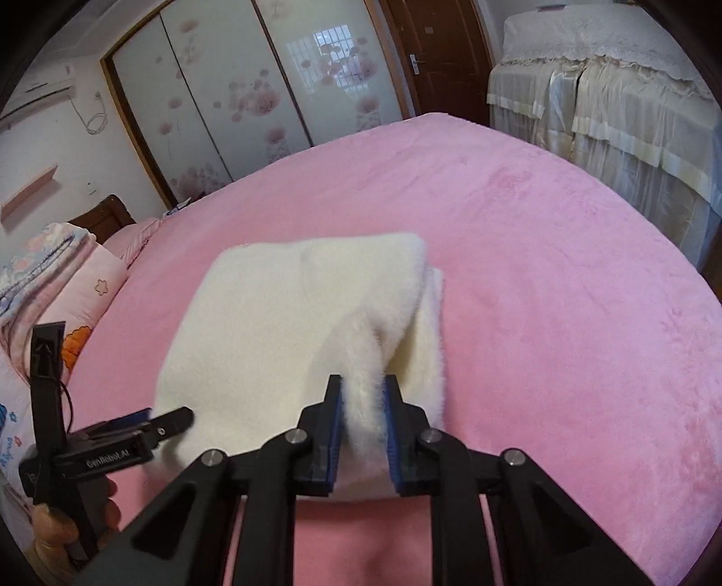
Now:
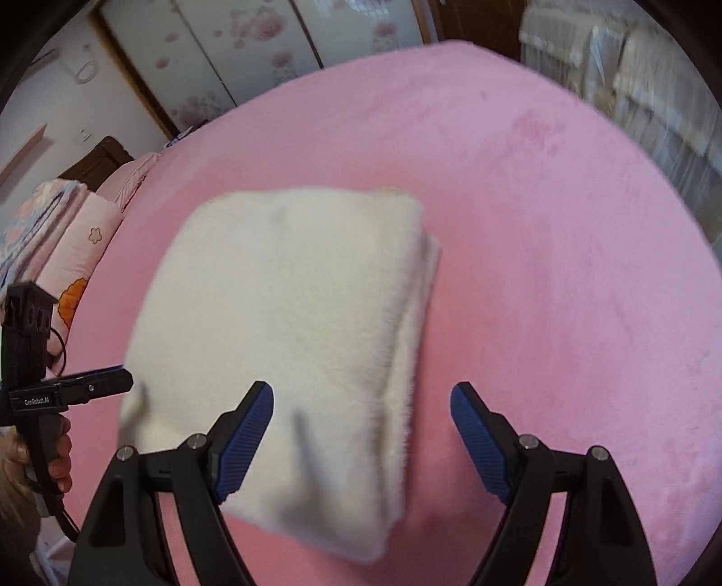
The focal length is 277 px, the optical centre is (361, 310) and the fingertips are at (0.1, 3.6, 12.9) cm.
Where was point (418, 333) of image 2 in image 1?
[438, 336]
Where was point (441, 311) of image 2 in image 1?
[453, 319]
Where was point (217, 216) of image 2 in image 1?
[240, 261]
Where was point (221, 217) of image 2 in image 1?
[244, 262]
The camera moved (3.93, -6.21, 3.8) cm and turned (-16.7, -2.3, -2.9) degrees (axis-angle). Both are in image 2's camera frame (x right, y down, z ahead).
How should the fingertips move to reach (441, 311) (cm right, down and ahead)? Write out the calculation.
Match in image 1: (453, 319)
Lens distortion: small
Corrected for the turn = (453, 319) rotated by (16.7, 2.3, 2.9) degrees = (470, 241)
Shift in y = 241 - 311 = -70 px
Pixels from centre = 241 - 310 = -69 px
Depth = (focal length · move down - pixels from centre · move ahead) / shift = (277 · (-6.21) - (-69) · 3.8) / (-70) = (-1720.17 - (-262.2)) / (-70) = -1457.97 / (-70) = 20.8 cm
Right of the camera ≈ 6.2 cm
Down from the camera ≈ 0.0 cm
Offset = (right, down, depth) - fingertips = (6.2, 0.0, 20.8) - (0.1, 3.6, 12.9) = (6.1, -3.6, 7.9) cm
Between the fingers? no
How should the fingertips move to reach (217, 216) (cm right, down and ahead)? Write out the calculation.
Match in image 1: (240, 261)
Lens distortion: too large to triangulate
Depth by eye ≈ 27.5 cm
Right of the camera ≈ -16.6 cm
Down from the camera ≈ -10.9 cm
Offset = (right, down, depth) - fingertips = (-16.6, -10.9, 27.5) - (0.1, 3.6, 12.9) = (-16.7, -14.5, 14.6) cm
Between the fingers? no
